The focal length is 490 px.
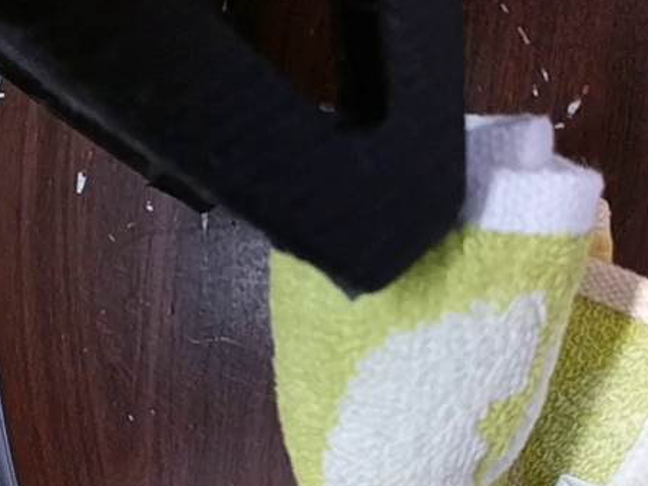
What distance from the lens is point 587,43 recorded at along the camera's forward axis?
83mm

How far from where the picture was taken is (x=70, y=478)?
17.2 centimetres

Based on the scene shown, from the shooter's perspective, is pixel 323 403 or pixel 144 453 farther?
pixel 144 453

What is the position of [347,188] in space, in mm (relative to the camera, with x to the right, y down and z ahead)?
(2, -5, 42)

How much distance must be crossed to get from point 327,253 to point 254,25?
0.299 feet

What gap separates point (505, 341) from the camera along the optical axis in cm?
5.1

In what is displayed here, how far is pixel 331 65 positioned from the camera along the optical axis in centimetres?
10.6

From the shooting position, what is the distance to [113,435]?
6.05 inches

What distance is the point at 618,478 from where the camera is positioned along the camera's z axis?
0.069 metres

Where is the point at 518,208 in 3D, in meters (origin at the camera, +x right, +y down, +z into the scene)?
(0.020, -0.004, 0.048)

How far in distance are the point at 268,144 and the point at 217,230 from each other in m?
0.089

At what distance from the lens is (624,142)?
0.270 feet

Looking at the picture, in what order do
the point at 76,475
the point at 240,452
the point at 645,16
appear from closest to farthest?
1. the point at 645,16
2. the point at 240,452
3. the point at 76,475

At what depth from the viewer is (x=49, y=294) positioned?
0.159m

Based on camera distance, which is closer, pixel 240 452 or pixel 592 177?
pixel 592 177

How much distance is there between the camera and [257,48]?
0.113 m

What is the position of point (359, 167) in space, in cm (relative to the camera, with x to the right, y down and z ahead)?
(0.3, -0.7, 4.2)

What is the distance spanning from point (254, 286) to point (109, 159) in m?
0.063

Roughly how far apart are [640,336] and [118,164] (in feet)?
0.456

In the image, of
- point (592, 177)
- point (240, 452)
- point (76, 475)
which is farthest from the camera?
point (76, 475)

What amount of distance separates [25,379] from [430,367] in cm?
19.1

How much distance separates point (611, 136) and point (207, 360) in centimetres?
11.4
